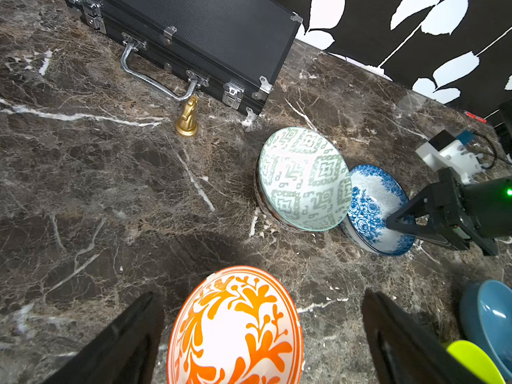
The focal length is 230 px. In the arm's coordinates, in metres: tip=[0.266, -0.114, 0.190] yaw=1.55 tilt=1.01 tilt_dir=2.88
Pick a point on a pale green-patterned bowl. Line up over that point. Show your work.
Pale green-patterned bowl: at (304, 170)
Spot straight below the gripper: (205, 305)
Error right in the picture ≈ 0.112 m
Error up in the picture ≈ 0.149 m
Picture right, in the arm's axes = (cos(yaw), sin(yaw)) = (cos(1.55), sin(1.55)) = (0.021, 1.000)
Picture up, in the arm's axes = (-sin(yaw), cos(yaw)) = (-1.000, 0.021)
Move = error right × picture right + error up × picture up = 0.112 × (0.021, 1.000) + 0.149 × (-1.000, 0.021) = (-0.147, 0.115) m
New position = tip + move = (0.266, -0.114) + (-0.147, 0.115) = (0.119, 0.001) m
Length of the move = √((-0.147)² + 0.115²) = 0.187 m
Lined up before the move (within 0.02 m)? 0.187 ≥ 0.02, so no
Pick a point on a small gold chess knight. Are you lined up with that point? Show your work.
Small gold chess knight: at (186, 124)
Spot straight below the gripper: (205, 305)
Error right in the picture ≈ -0.045 m
Error up in the picture ≈ 0.188 m
Picture right, in the arm's axes = (cos(yaw), sin(yaw)) = (cos(1.55), sin(1.55)) = (0.021, 1.000)
Picture up, in the arm's axes = (-sin(yaw), cos(yaw)) = (-1.000, 0.021)
Move = error right × picture right + error up × picture up = -0.045 × (0.021, 1.000) + 0.188 × (-1.000, 0.021) = (-0.189, -0.041) m
New position = tip + move = (0.266, -0.114) + (-0.189, -0.041) = (0.077, -0.155) m
Length of the move = √((-0.189)² + (-0.041)²) = 0.193 m
Lined up (within 0.02 m)? 0.193 ≥ 0.02, so no
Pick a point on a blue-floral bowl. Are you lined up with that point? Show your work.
Blue-floral bowl: at (379, 198)
Spot straight below the gripper: (205, 305)
Error right in the picture ≈ 0.237 m
Error up in the picture ≈ 0.130 m
Picture right, in the arm's axes = (cos(yaw), sin(yaw)) = (cos(1.55), sin(1.55)) = (0.021, 1.000)
Picture up, in the arm's axes = (-sin(yaw), cos(yaw)) = (-1.000, 0.021)
Move = error right × picture right + error up × picture up = 0.237 × (0.021, 1.000) + 0.130 × (-1.000, 0.021) = (-0.125, 0.240) m
New position = tip + move = (0.266, -0.114) + (-0.125, 0.240) = (0.141, 0.126) m
Length of the move = √((-0.125)² + 0.240²) = 0.271 m
Lined up (within 0.02 m)? 0.271 ≥ 0.02, so no
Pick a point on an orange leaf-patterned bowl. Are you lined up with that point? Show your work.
Orange leaf-patterned bowl: at (237, 334)
Spot straight below the gripper: (205, 305)
Error right in the picture ≈ 0.035 m
Error up in the picture ≈ -0.023 m
Picture right, in the arm's axes = (cos(yaw), sin(yaw)) = (cos(1.55), sin(1.55)) = (0.021, 1.000)
Picture up, in the arm's axes = (-sin(yaw), cos(yaw)) = (-1.000, 0.021)
Move = error right × picture right + error up × picture up = 0.035 × (0.021, 1.000) + (-0.023) × (-1.000, 0.021) = (0.024, 0.035) m
New position = tip + move = (0.266, -0.114) + (0.024, 0.035) = (0.290, -0.079) m
Length of the move = √(0.024² + 0.035²) = 0.042 m
Lined up (within 0.02 m)? 0.042 ≥ 0.02, so no
